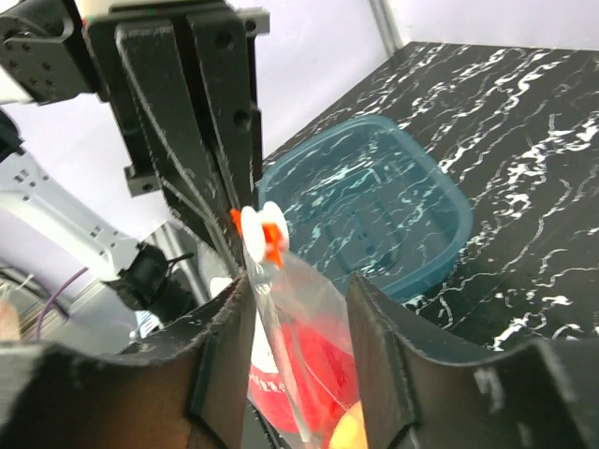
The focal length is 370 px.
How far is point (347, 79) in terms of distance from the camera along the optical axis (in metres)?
0.925

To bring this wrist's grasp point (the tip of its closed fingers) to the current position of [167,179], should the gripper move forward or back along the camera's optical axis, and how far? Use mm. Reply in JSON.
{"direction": "forward", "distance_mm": 42}

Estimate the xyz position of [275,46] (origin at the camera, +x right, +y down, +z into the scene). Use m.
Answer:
(-0.062, -0.408, 0.816)

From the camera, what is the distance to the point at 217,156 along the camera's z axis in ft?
0.540

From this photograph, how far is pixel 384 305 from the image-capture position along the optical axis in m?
0.101

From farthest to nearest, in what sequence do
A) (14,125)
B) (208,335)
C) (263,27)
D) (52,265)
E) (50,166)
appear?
(52,265) > (50,166) > (14,125) > (263,27) > (208,335)

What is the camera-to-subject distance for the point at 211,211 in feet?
0.533

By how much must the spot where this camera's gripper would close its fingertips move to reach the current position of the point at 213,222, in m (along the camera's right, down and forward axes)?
(-0.039, -0.022, 0.019)

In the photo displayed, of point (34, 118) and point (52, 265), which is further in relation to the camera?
point (52, 265)

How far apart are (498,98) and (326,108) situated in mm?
391

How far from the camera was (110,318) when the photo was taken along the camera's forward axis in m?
0.722

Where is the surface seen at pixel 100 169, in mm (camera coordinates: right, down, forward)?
(-424, -123, 762)

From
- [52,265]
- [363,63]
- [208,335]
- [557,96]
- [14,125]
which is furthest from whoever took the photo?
[363,63]

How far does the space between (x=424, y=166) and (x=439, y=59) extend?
440mm

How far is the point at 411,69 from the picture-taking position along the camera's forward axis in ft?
2.675

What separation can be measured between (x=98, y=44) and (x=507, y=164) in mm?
525

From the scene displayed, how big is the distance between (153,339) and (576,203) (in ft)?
1.647

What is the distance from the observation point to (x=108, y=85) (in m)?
0.154

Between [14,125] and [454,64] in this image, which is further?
[454,64]

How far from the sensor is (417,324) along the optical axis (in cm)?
8.8

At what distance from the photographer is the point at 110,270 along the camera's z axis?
49.8 centimetres

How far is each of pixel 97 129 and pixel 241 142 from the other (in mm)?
696

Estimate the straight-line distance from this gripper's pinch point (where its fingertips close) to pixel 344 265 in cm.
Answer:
39.1

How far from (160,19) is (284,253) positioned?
0.105m

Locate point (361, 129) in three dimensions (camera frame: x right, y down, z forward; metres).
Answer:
(0.101, -0.171, 0.632)

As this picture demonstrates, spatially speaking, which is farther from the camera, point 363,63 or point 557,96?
point 363,63

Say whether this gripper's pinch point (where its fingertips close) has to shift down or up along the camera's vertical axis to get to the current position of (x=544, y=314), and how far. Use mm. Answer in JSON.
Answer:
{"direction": "down", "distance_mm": 68}
